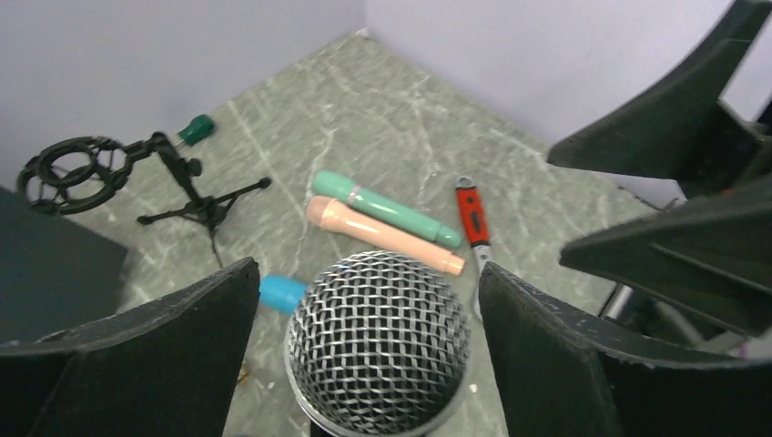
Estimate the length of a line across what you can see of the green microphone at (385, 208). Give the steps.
Real span ~ 23.3 cm
Endpoints: (315, 178), (461, 240)
Span in pixels = sqrt((461 - 315)**2 + (240 - 178)**2) = 159 px
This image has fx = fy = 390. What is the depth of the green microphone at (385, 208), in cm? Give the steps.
Distance = focal length * real span / span in pixels = 390 * 23.3 / 159 = 57.2 cm
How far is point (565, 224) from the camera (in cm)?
61.1
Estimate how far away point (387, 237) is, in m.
0.55
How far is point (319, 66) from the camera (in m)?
0.79
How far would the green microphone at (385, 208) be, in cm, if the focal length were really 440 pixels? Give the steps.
Distance = focal length * real span / span in pixels = 440 * 23.3 / 159 = 64.5 cm
